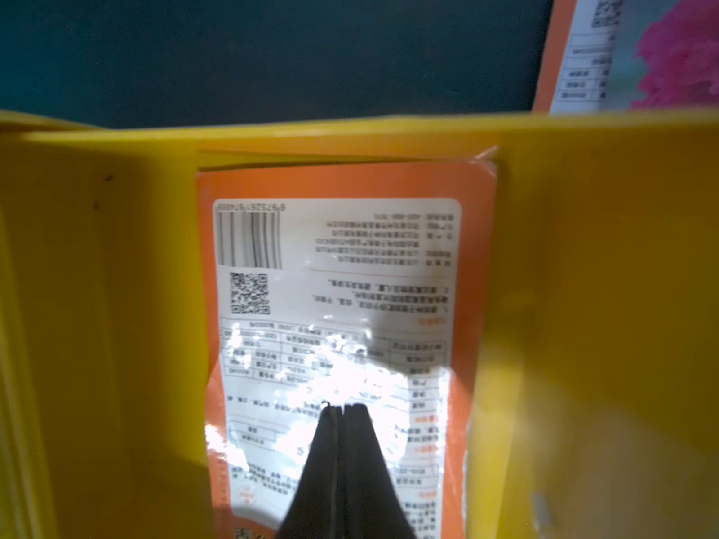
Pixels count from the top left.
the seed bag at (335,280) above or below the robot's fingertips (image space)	above
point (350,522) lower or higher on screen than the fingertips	lower
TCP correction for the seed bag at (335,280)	left by 0.4 centimeters; up by 2.5 centimeters
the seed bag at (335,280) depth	12.3 centimeters
